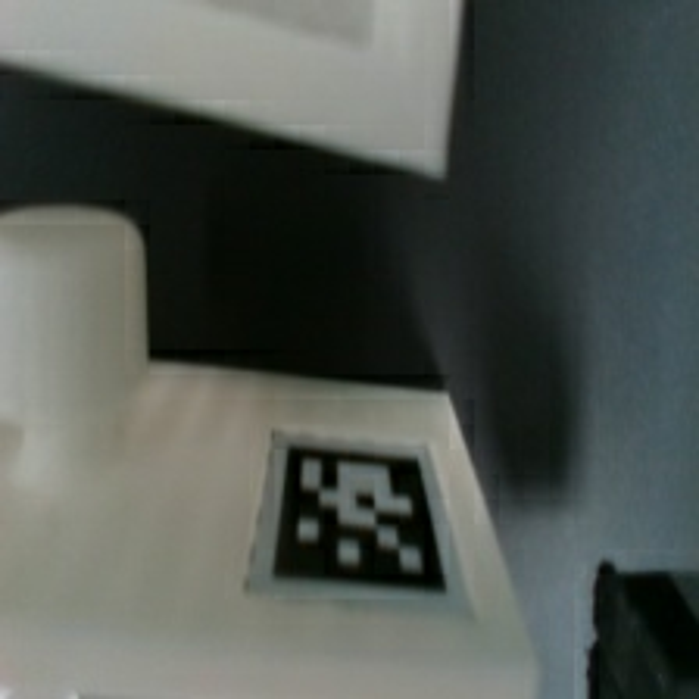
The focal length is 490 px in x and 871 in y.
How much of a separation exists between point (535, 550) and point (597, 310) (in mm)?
29

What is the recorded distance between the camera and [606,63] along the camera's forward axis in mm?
83

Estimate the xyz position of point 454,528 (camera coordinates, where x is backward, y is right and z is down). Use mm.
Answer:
(-63, 13, 13)

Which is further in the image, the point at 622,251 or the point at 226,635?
the point at 622,251

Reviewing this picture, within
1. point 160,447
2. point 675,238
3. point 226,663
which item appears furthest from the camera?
point 675,238

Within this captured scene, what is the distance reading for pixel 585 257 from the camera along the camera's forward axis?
0.289ft

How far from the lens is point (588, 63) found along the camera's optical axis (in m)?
0.083

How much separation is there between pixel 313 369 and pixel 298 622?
4.2 centimetres

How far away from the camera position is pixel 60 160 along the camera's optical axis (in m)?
0.082

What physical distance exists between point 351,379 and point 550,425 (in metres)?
0.038

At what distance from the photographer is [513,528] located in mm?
97

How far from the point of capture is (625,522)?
0.318 ft

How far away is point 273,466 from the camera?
0.224 feet

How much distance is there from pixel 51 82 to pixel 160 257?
0.023 m

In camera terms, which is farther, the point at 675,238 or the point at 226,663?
the point at 675,238

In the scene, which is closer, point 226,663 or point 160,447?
point 226,663

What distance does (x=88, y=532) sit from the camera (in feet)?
0.180

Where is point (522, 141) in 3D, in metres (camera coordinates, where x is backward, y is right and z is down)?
(-0.084, 0.029, -0.019)

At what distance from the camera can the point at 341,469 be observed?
0.227 feet

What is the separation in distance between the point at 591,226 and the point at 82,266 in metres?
0.079

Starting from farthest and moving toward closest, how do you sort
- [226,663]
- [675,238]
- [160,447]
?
1. [675,238]
2. [160,447]
3. [226,663]

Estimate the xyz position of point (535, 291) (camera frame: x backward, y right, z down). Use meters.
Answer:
(-0.089, 0.033, -0.005)

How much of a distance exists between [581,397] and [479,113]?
1.42 inches
